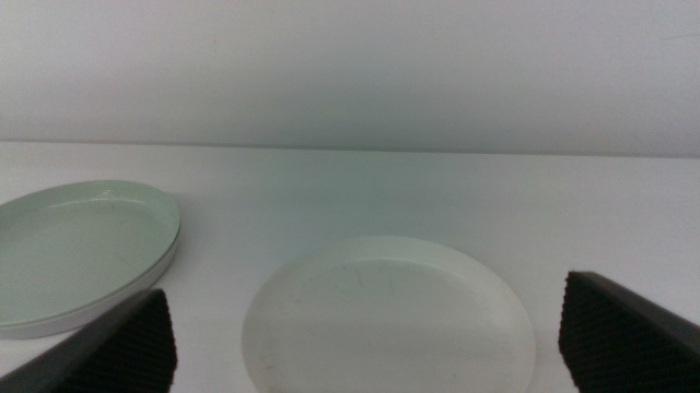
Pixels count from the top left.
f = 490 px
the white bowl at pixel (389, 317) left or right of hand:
right
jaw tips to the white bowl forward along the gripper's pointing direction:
0.20 m
